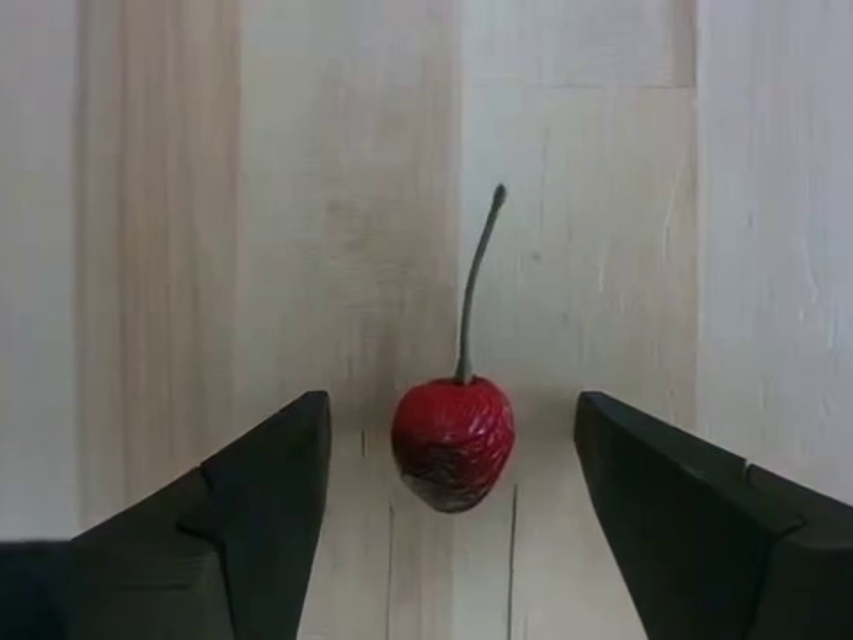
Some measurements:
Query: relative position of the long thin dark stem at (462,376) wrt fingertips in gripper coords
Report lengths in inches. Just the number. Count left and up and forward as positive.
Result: [0.1, 0.3, 0.0]
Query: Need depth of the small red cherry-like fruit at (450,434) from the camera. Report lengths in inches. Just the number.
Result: 3.7
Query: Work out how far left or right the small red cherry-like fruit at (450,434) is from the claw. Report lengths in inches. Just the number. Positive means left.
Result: 0.2
